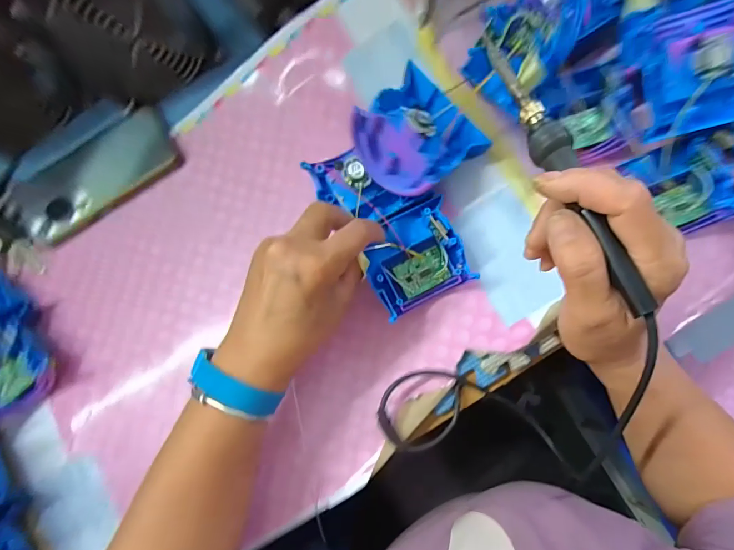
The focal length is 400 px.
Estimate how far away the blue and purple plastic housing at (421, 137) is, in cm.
32.9
